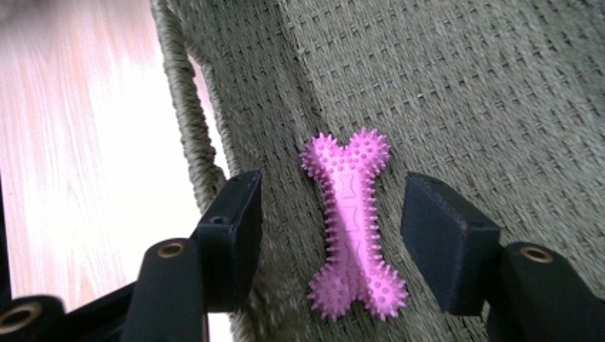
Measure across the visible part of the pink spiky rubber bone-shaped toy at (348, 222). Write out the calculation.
Physical size ≈ 9.5 cm
Opposite edges: (338, 145), (358, 299)
Size in the image = √((358 - 338)² + (299 - 145)²) = 155 px
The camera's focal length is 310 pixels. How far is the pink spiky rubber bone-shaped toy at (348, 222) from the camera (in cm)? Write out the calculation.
Depth = focal length × physical size / size in the image = 310 × 9.5 / 155 = 19.0 cm
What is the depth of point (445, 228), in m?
0.077
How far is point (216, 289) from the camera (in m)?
0.074
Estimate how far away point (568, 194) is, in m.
0.195
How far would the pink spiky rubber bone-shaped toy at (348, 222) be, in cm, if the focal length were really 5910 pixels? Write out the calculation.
Depth = focal length × physical size / size in the image = 5910 × 9.5 / 155 = 362.2 cm
